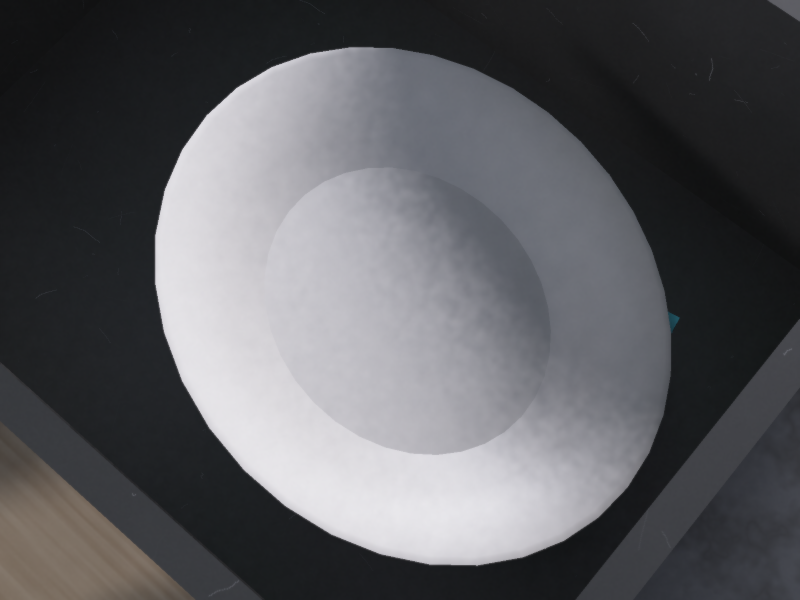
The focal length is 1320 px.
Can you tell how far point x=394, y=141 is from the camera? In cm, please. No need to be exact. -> about 54 cm
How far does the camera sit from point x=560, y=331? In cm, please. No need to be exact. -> about 54 cm
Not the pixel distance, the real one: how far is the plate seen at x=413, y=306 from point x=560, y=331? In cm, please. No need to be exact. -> about 6 cm
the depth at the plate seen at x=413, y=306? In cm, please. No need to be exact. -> about 52 cm
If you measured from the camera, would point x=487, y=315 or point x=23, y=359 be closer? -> point x=487, y=315
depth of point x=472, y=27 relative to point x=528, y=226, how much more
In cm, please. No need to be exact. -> about 10 cm
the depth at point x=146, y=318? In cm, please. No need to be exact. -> about 62 cm
